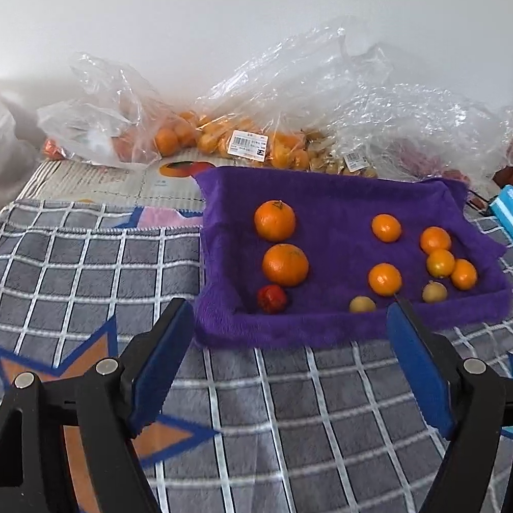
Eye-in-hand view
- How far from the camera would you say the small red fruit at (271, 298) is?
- 25.2 centimetres
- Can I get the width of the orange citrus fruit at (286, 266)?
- 4.2 centimetres
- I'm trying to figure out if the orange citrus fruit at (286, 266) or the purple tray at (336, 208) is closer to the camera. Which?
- the orange citrus fruit
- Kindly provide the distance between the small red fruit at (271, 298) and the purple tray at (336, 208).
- 18.1 centimetres
